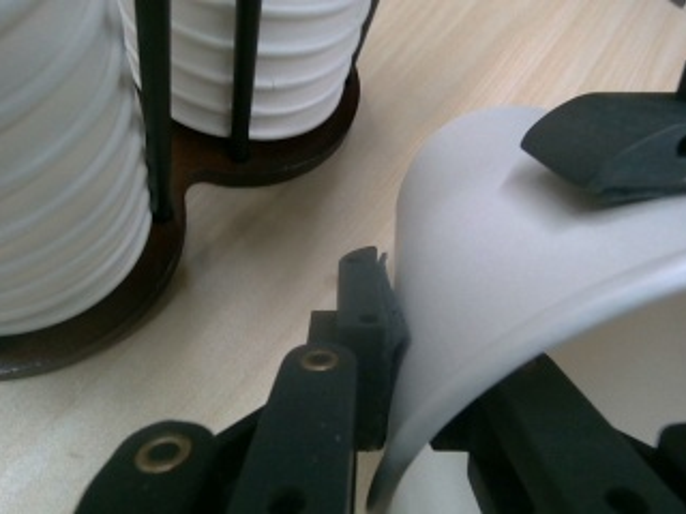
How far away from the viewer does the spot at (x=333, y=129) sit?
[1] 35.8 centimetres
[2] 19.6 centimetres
[2] 19.6 centimetres
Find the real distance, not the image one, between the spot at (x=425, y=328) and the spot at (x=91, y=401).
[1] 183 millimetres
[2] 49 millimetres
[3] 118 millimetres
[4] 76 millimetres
[3] 118 millimetres
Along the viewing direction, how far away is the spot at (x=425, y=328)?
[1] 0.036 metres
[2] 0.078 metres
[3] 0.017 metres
[2] 0.078 metres
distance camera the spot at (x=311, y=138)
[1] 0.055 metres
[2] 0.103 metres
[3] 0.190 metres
[3] 0.190 metres
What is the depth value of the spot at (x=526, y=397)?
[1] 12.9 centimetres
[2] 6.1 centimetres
[2] 6.1 centimetres
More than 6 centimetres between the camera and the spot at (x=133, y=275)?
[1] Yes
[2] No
[1] Yes
